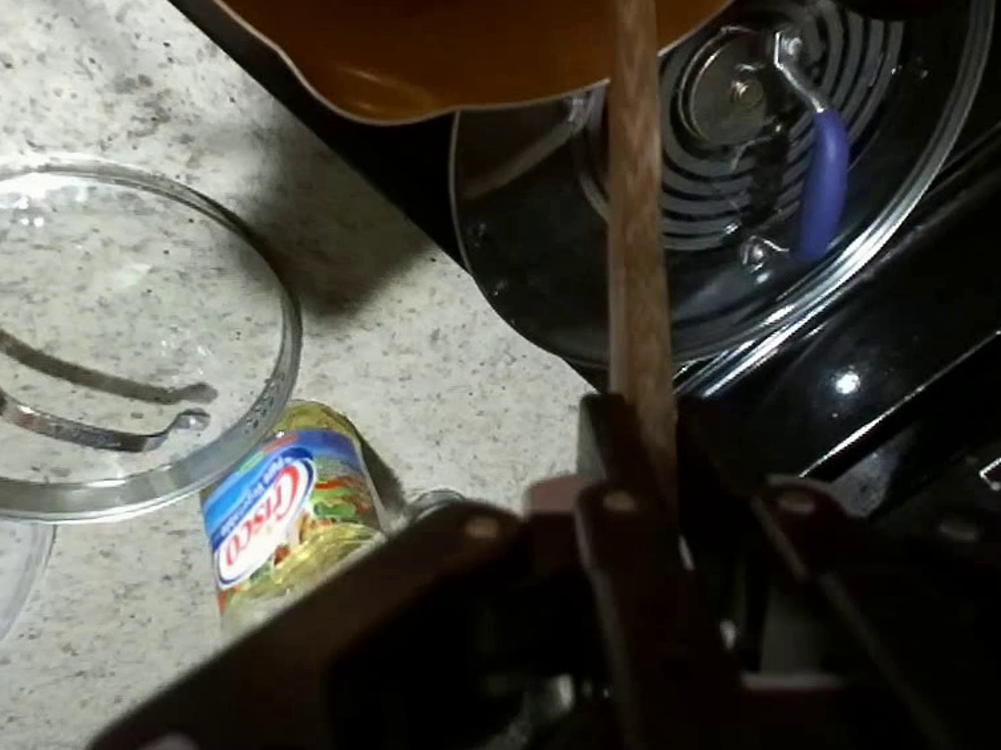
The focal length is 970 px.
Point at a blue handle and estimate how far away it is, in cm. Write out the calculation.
Position in the image: (827, 170)
Endpoints: (815, 261), (835, 111)
Apparent span = sqrt((835 - 815)**2 + (261 - 111)**2) = 151 px
Physical span ~ 7.2 cm
Depth = focal length * physical span / apparent span = 970 * 7.2 / 151 = 46.3 cm
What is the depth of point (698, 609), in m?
0.098
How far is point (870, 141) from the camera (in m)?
0.549
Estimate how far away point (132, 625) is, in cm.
67.7
